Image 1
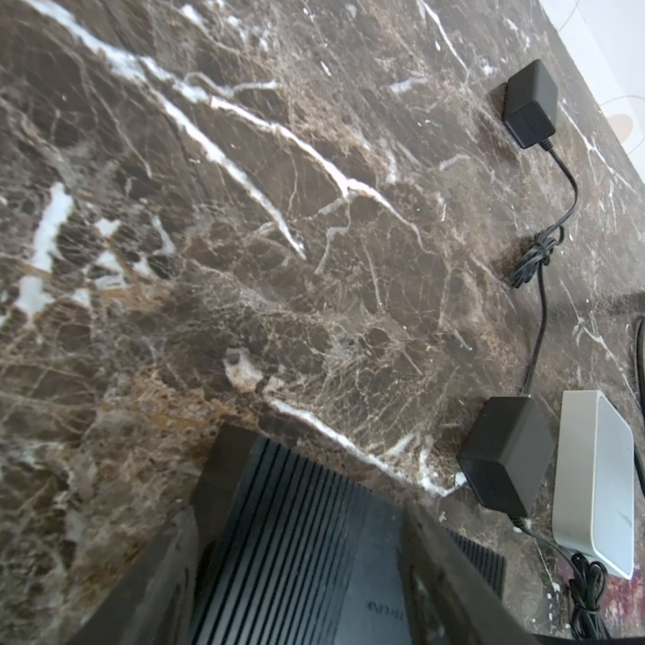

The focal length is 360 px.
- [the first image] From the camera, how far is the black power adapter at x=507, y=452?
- 7.1 inches
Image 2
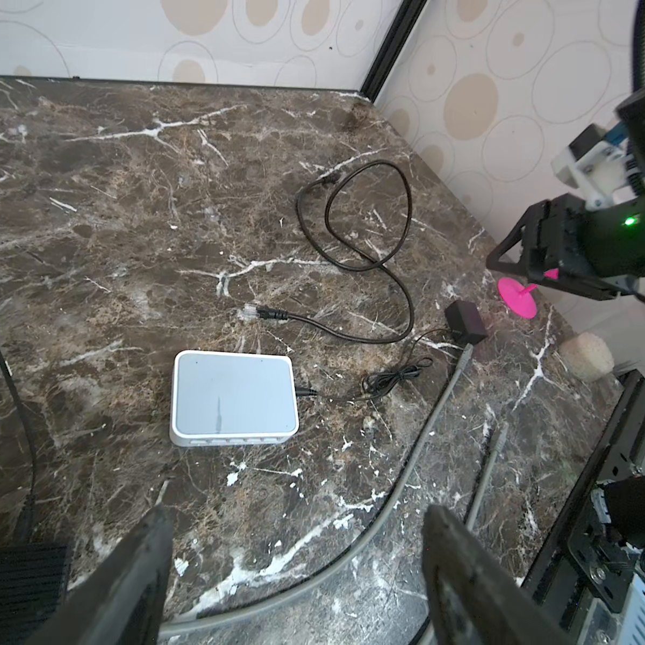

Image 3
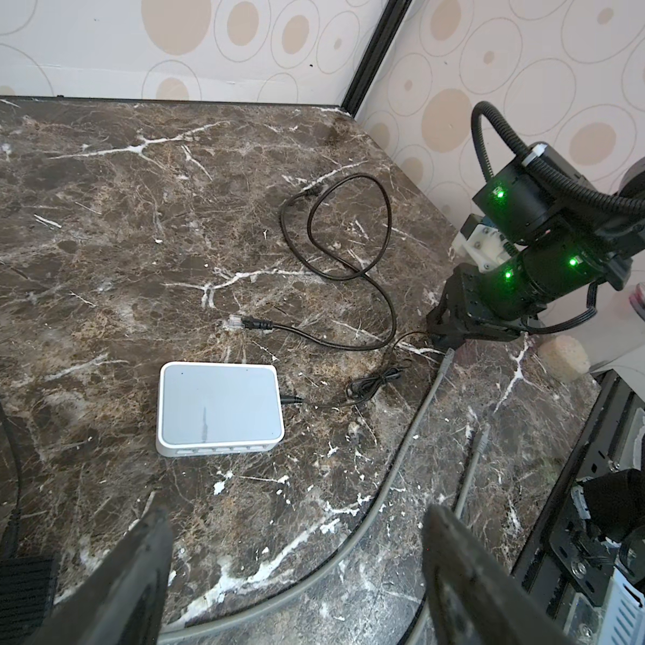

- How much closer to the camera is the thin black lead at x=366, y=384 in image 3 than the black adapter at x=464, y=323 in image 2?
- 2.5 inches
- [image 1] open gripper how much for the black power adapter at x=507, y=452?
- 1.8 inches
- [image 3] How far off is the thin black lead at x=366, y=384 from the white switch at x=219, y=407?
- 6.9 inches
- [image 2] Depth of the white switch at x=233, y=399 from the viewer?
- 11.8 inches
